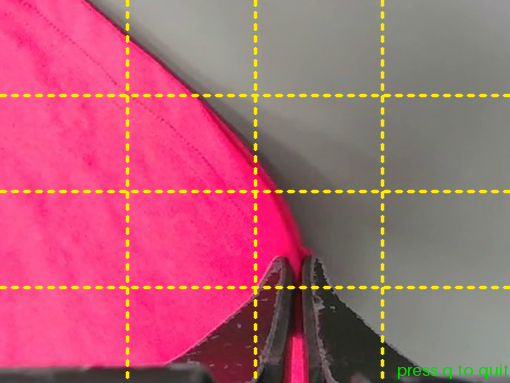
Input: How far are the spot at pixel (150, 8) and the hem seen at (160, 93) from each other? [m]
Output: 0.029 m
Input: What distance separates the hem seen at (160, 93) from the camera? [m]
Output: 0.184 m
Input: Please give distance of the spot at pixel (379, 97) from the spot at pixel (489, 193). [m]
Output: 0.043 m
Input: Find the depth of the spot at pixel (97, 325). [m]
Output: 0.216 m
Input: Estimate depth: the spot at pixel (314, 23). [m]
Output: 0.157 m
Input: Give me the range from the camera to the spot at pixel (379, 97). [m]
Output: 0.152 m
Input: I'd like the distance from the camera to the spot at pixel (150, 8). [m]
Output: 0.182 m
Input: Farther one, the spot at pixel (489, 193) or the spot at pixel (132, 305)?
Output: The spot at pixel (132, 305)
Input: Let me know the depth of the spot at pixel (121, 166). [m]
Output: 0.197 m
